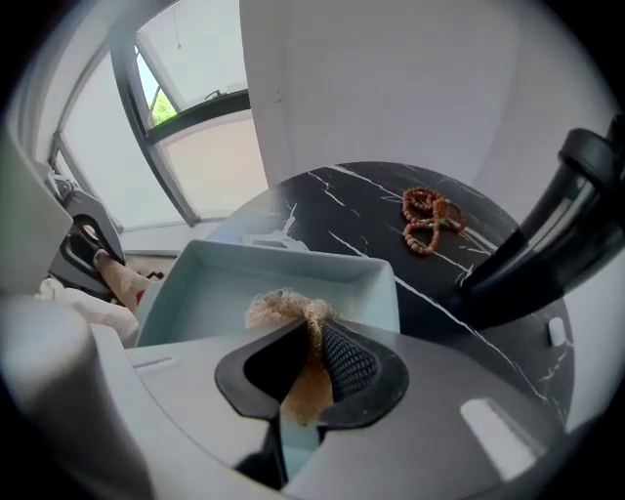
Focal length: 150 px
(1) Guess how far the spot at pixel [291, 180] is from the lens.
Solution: Roughly 27.1 cm.
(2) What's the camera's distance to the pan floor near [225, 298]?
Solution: Roughly 13.1 cm.
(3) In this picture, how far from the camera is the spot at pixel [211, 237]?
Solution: Roughly 18.6 cm.
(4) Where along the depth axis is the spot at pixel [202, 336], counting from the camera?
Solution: Roughly 10.6 cm.
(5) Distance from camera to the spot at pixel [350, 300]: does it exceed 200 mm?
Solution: No.
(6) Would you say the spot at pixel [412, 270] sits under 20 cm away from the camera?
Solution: Yes.
